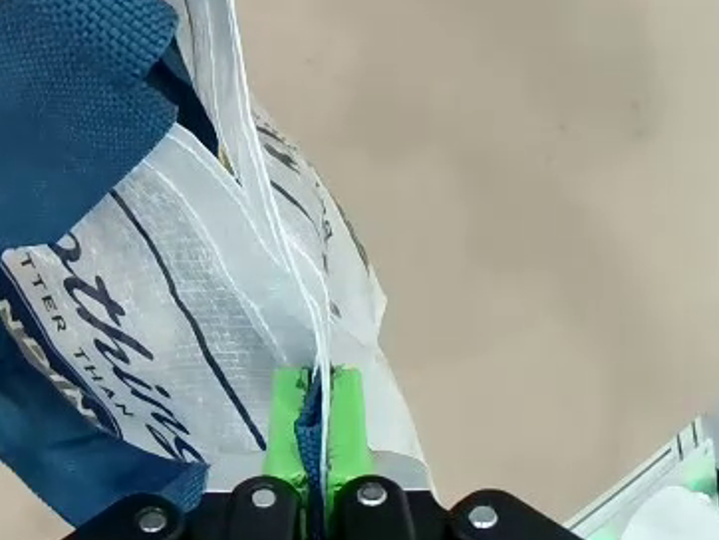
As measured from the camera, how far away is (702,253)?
22.22 inches

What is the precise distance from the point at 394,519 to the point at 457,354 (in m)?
0.371

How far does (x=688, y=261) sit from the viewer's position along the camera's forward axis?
55.9 cm

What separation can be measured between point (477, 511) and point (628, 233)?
0.462m

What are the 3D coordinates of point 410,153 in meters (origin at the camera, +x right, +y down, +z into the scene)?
(0.032, -0.072, 0.440)

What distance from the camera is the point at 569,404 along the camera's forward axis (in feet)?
1.702

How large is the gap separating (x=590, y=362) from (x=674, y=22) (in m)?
0.284

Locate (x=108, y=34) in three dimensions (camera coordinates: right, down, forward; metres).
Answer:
(-0.041, -0.039, 0.109)

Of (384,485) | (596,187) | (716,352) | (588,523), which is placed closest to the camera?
(384,485)

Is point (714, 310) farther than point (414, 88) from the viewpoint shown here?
Yes

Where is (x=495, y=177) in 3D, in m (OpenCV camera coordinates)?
(0.090, -0.061, 0.469)

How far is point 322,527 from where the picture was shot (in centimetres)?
12.0

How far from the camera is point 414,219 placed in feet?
1.463

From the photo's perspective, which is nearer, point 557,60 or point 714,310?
point 557,60

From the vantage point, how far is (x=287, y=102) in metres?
0.404

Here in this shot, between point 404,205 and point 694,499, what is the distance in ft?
1.941

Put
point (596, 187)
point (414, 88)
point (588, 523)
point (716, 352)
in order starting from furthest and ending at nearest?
point (588, 523) → point (716, 352) → point (596, 187) → point (414, 88)

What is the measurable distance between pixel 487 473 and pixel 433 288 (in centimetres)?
14.4

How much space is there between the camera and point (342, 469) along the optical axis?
0.122 meters

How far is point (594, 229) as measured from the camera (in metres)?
0.510

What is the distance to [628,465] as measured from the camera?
55.7 centimetres

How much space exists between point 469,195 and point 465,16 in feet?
0.386
